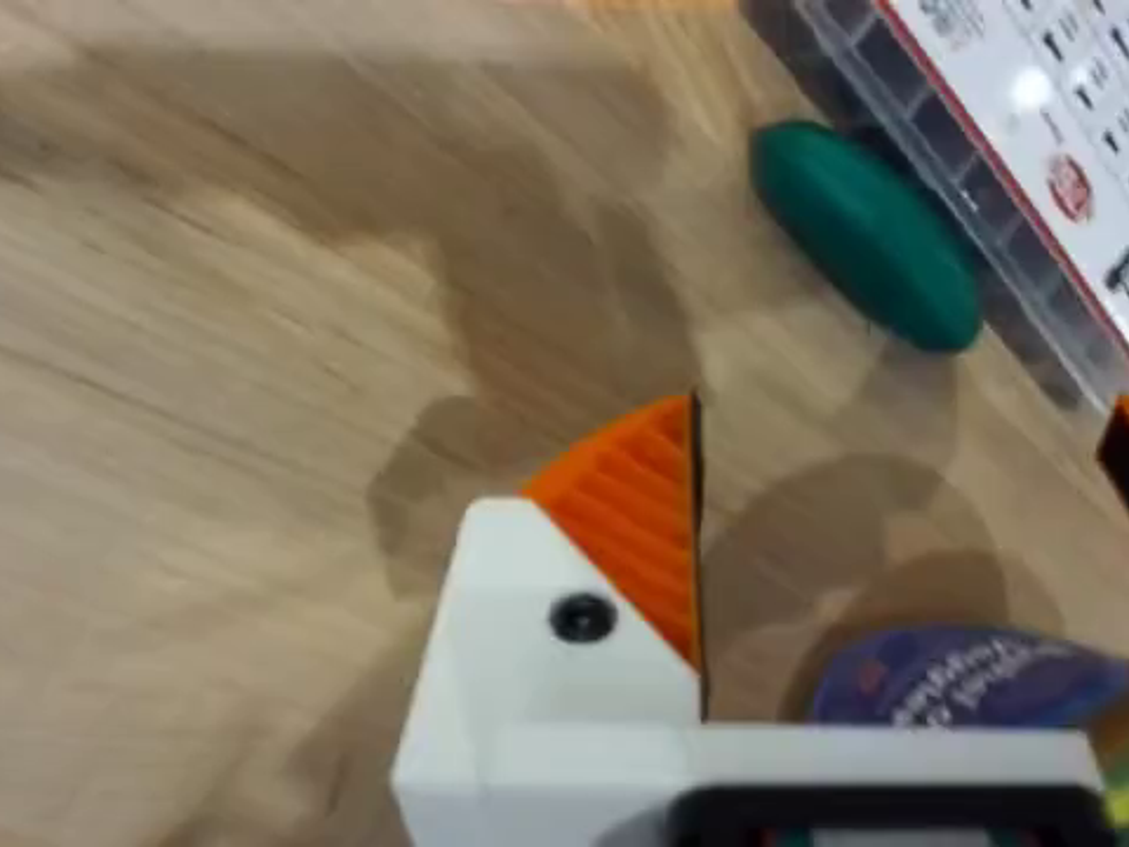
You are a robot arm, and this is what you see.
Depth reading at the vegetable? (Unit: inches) 9
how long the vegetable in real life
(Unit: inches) 4
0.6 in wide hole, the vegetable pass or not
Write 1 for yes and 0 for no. 0
